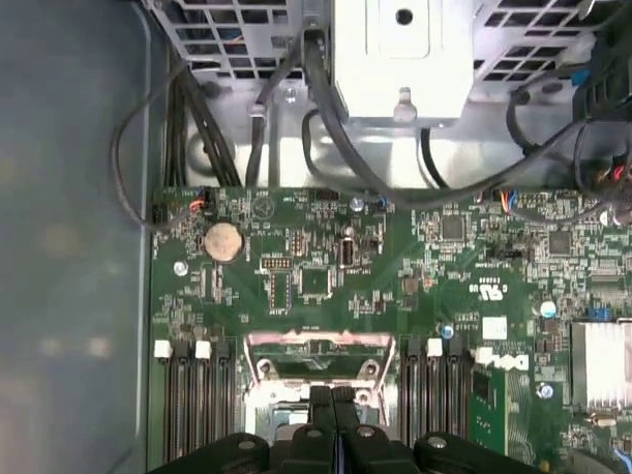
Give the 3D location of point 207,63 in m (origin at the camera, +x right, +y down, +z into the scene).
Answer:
(-0.057, -0.090, 0.214)

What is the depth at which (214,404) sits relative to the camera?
0.212 m

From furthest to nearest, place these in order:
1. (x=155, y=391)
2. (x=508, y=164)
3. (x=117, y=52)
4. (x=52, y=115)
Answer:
1. (x=508, y=164)
2. (x=155, y=391)
3. (x=117, y=52)
4. (x=52, y=115)

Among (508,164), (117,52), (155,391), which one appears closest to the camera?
(117,52)

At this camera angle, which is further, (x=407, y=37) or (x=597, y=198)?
(x=597, y=198)

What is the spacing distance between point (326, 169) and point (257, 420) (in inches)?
5.59

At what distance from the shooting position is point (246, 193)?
22.2 cm

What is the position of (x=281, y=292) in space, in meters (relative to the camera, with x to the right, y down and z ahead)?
(-0.018, 0.030, 0.219)

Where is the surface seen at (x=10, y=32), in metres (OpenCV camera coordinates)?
(-0.087, -0.058, 0.116)

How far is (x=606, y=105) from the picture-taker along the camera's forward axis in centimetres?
16.4

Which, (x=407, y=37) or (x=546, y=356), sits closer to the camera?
(x=407, y=37)

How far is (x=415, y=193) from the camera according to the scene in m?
0.219

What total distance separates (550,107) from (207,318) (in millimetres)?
230

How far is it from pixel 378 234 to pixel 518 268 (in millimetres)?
78

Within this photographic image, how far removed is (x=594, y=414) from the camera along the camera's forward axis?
0.215 m

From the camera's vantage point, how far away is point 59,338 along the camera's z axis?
5.60 inches

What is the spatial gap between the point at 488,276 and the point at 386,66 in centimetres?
13.1

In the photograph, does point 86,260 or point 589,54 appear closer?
point 86,260

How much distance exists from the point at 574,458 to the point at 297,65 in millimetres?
234

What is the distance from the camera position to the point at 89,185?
0.533 feet

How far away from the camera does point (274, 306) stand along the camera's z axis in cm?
21.8

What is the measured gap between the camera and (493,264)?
0.725ft

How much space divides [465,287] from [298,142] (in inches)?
4.85
